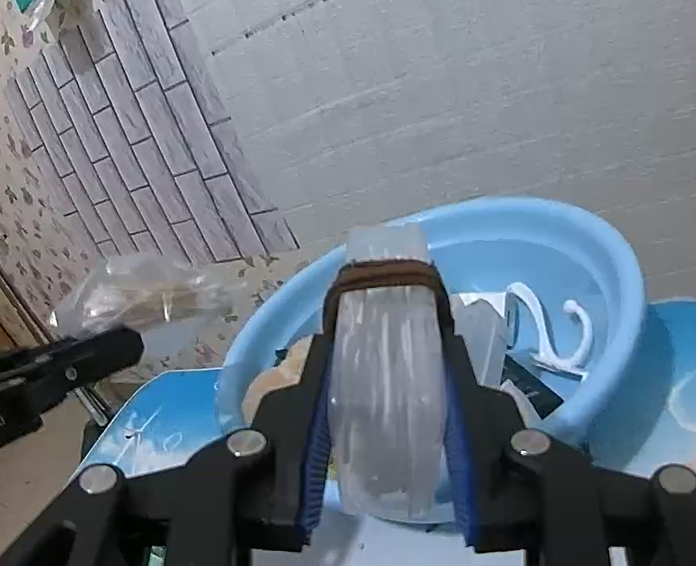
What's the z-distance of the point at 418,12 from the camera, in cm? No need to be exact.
Close to 63 cm.

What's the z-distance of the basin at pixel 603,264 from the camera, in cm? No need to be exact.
Close to 25 cm.

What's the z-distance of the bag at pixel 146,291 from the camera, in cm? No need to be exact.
Close to 21 cm.

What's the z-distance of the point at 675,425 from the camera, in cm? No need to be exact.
Close to 23 cm.

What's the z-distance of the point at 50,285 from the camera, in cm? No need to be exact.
Close to 140 cm.

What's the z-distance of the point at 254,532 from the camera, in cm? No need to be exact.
Close to 7 cm.

